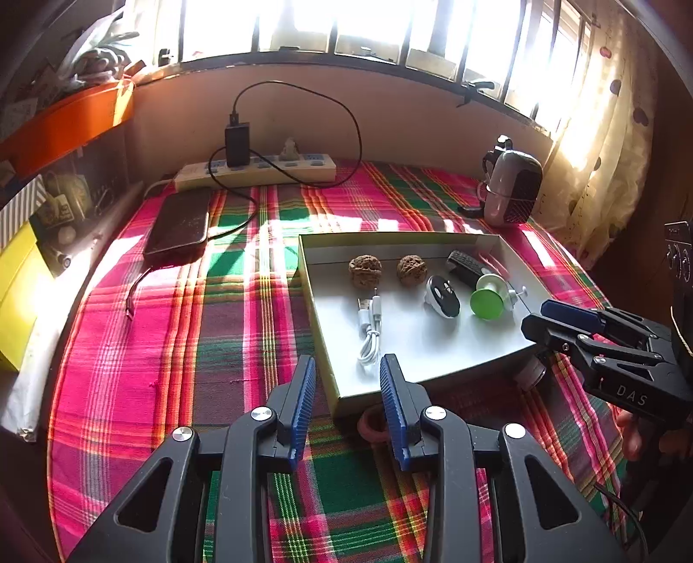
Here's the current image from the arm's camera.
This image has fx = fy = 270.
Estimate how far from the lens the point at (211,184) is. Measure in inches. around 13.2 inches
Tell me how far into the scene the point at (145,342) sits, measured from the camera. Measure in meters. around 0.167 meters
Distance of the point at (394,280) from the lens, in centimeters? around 25.0 centimeters
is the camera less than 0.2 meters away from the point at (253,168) no
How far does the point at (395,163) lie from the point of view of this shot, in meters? around 0.521 meters
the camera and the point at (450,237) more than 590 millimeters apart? no
